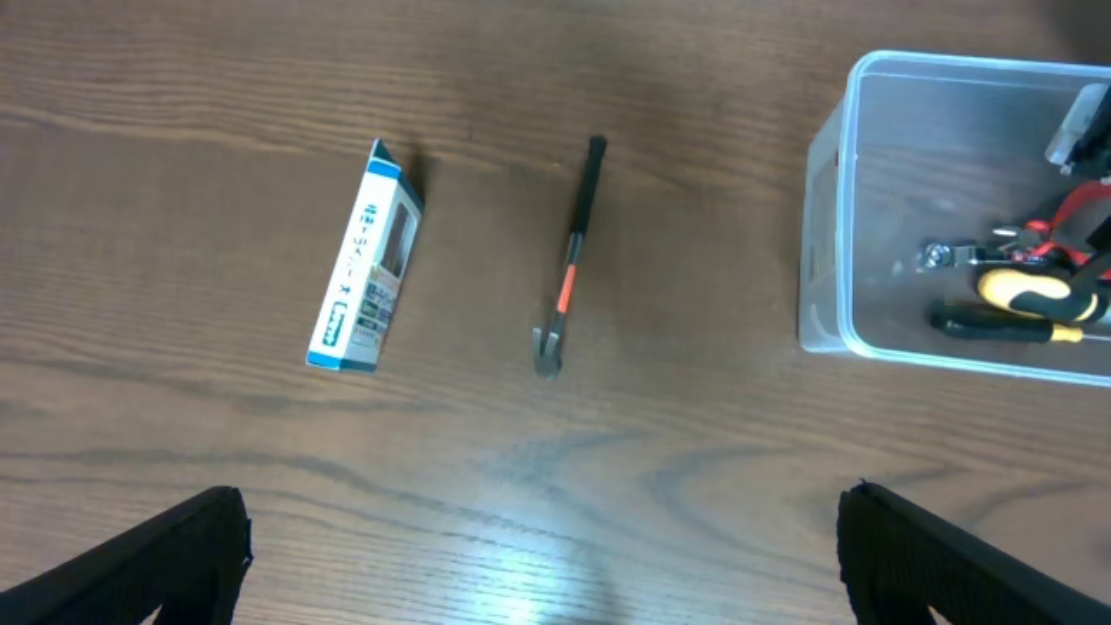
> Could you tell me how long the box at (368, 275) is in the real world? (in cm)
Lengthwise, the box at (368, 275) comes in at around 13 cm.
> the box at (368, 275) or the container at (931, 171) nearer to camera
The nearer to the camera, of the box at (368, 275) and the container at (931, 171), is the box.
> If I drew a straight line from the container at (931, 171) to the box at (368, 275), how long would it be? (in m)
The Euclidean distance from the container at (931, 171) to the box at (368, 275) measures 0.41 m.
